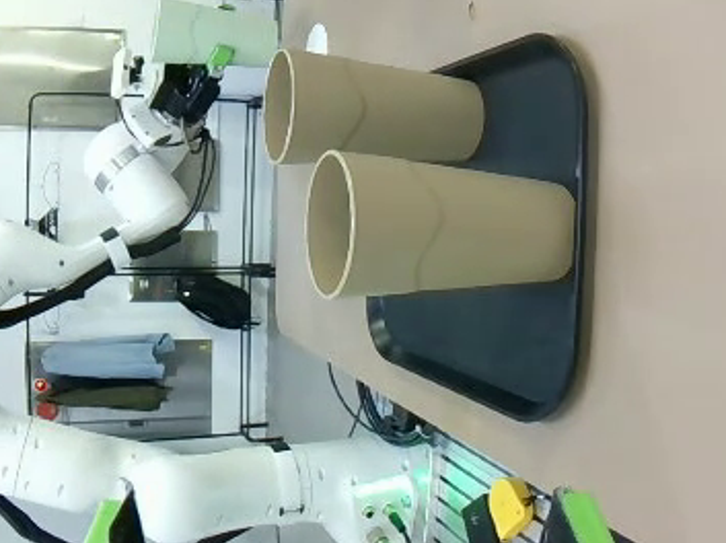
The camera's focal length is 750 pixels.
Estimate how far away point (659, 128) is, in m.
0.384
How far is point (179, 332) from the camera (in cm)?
408.6
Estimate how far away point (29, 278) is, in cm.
103.1
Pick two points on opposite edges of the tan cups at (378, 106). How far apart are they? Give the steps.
Real size ≈ 17.2 cm
Edge pixels: (264, 106), (484, 106)
Apparent size = 484 - 264 = 220 px
